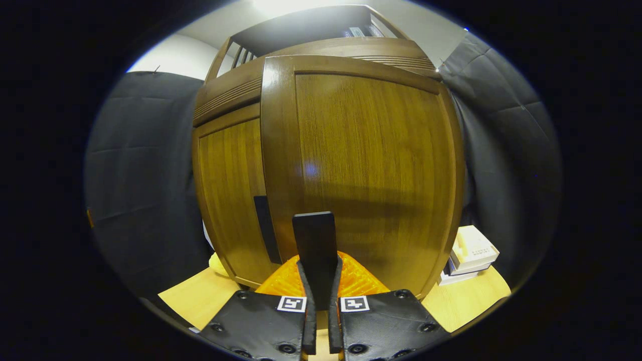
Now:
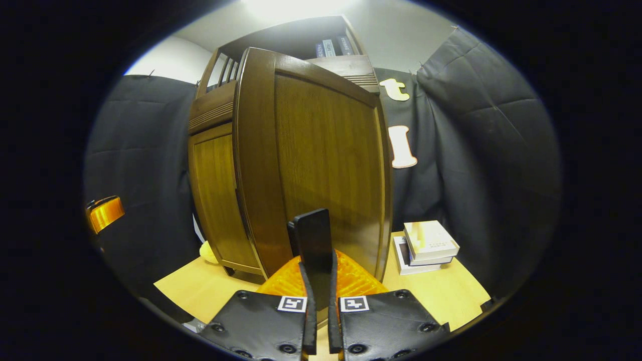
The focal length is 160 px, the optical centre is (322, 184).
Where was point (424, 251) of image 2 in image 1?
[468, 260]
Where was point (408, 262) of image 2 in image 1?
[448, 272]
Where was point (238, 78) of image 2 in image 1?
moved
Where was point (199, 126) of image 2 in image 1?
[206, 114]
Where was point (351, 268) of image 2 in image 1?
on the gripper
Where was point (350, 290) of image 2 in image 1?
on the gripper
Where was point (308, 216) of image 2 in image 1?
on the gripper
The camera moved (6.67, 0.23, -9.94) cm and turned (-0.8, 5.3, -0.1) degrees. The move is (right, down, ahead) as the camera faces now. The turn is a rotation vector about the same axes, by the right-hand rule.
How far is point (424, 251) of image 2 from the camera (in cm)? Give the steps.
Match in image 1: (468, 260)
Lens distortion: too large to triangulate
Depth by eye ≈ 41.9 cm
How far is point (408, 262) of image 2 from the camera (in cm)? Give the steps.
Match in image 1: (448, 272)
Lens distortion: too large to triangulate
Depth by eye ≈ 47.0 cm
